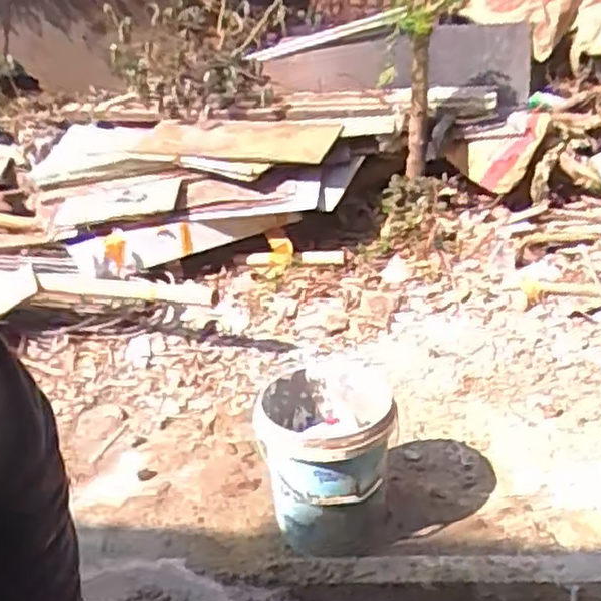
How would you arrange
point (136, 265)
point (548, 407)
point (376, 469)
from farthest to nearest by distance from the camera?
point (136, 265) > point (548, 407) > point (376, 469)

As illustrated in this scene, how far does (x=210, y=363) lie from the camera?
240.6cm

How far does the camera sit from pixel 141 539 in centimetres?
182.3

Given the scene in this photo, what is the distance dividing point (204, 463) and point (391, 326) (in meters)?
0.83

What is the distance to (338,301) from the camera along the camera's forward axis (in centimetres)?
259.6

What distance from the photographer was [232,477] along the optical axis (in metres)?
1.98

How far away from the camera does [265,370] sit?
2.36 metres

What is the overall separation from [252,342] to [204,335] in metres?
0.17

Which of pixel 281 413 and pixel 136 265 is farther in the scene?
pixel 136 265

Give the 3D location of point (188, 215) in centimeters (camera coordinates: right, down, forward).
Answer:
(-43.6, -33.0, 288.9)

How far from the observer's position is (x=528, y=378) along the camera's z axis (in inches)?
87.96

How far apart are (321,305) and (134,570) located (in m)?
1.22

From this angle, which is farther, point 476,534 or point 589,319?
point 589,319

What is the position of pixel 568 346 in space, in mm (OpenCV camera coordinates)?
(849, 145, 2356)

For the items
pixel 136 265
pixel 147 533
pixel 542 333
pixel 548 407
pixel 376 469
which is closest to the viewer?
pixel 376 469

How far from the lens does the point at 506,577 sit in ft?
4.86

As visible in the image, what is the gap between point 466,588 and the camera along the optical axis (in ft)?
4.86

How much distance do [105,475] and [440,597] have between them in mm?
990

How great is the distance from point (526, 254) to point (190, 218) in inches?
51.05

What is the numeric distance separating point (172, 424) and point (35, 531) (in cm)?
185.8

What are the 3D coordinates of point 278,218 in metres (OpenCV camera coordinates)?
(-0.084, -0.319, 2.896)

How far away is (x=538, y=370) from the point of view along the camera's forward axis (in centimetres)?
226.2
